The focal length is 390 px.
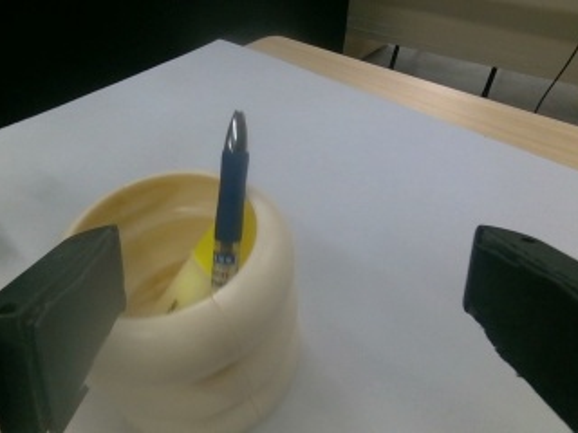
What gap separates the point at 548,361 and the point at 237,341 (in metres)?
0.09

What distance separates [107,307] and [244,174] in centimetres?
9.2

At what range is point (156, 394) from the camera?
143 millimetres

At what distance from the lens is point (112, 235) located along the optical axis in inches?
3.44

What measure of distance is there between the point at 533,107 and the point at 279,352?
173.4 cm

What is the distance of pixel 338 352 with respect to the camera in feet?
0.72

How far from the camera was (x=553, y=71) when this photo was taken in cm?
133.2

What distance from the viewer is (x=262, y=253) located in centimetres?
14.5

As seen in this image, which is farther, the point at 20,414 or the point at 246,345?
the point at 246,345

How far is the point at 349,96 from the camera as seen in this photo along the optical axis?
424 mm

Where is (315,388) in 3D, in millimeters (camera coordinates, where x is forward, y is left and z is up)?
(204, -13, -89)

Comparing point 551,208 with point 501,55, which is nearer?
point 551,208

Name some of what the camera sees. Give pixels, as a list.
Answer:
- cup [183, 305]

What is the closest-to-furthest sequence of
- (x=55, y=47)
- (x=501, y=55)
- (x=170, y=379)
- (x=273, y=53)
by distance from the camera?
(x=170, y=379), (x=273, y=53), (x=55, y=47), (x=501, y=55)

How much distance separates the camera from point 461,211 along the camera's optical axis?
0.29 m

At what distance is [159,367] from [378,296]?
15.1cm

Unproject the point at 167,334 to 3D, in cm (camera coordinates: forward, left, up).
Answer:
(12.6, 4.0, -3.9)

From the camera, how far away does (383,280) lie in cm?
25.1
